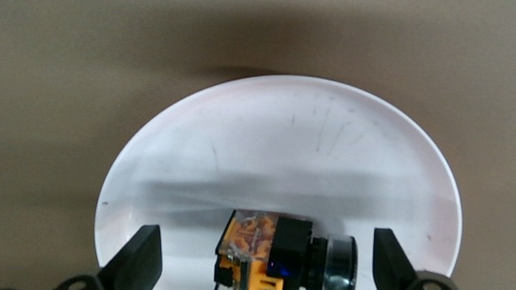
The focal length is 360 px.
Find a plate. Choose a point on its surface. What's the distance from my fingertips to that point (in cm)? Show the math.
Where the fingertips would meet: pixel (270, 236), depth ≈ 16.4 cm
Plate: pixel (309, 147), depth ≈ 18.4 cm
Ahead = object depth - fingertip depth = 18.4 - 16.4 = 2.0 cm
Right of the fingertips ≈ 1.8 cm
Down from the fingertips ≈ -3.8 cm
Total distance = √(ahead² + right² + down²) = √(2.0² + 1.8² + (-3.8)²) = 4.7 cm
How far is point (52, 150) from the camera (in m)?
0.180
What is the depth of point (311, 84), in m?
0.164
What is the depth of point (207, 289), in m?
0.208
